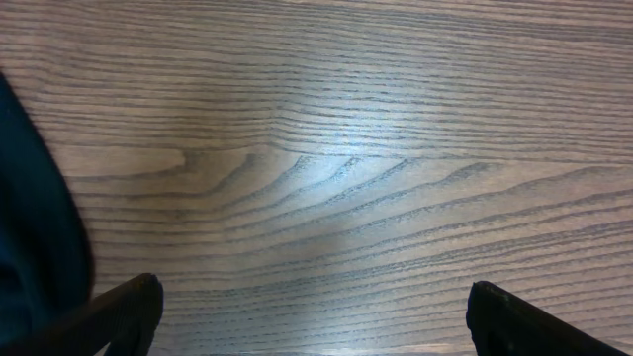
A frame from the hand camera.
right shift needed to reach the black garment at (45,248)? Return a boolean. false
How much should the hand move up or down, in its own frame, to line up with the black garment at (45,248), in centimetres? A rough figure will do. down 3
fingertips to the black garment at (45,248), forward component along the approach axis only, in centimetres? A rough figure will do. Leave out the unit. 6
